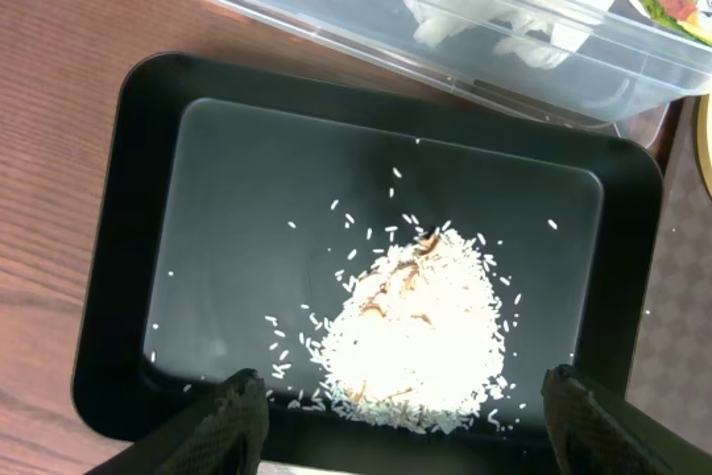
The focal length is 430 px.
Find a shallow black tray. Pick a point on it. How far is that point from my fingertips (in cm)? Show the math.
Where the fingertips would meet: at (396, 390), depth ≈ 9.5 cm
Shallow black tray: at (149, 157), depth ≈ 22.2 cm
Ahead = object depth − fingertip depth = 22.2 − 9.5 = 12.7 cm
Right of the fingertips ≈ -13.0 cm
Down from the fingertips ≈ -7.6 cm
Straight-line distance = √(ahead² + right² + down²) = √(12.7² + (-13.0)² + (-7.6)²) = 19.7 cm
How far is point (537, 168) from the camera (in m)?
0.251
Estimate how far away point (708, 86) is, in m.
0.171
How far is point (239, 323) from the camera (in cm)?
24.3
